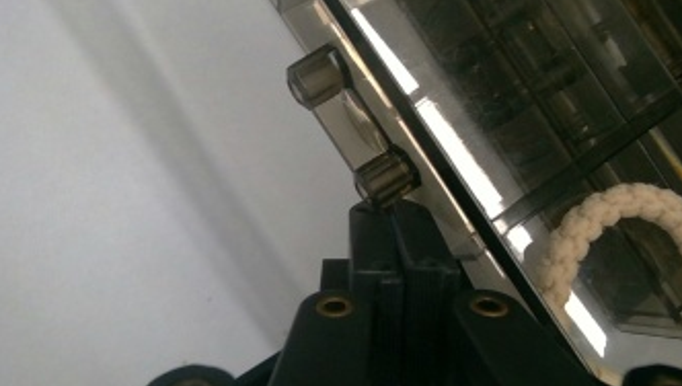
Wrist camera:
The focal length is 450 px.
> Where along the depth axis is the spot at (315, 140), counting from the camera?
(a) 0.174m
(b) 0.293m
a
> Give the depth of the spot at (87, 194) relative to the camera.
(a) 0.266m
(b) 0.156m
(c) 0.091m
b
> how about the spot at (485, 134), is it farther than 0.23m from the camera
(a) No
(b) Yes
a
> Determine whether the spot at (395, 181) or the spot at (153, 48) is closer to the camera.
(a) the spot at (153, 48)
(b) the spot at (395, 181)
b
> How far does the spot at (134, 269) lie from the point of view of this shot?
(a) 0.154m
(b) 0.292m
a
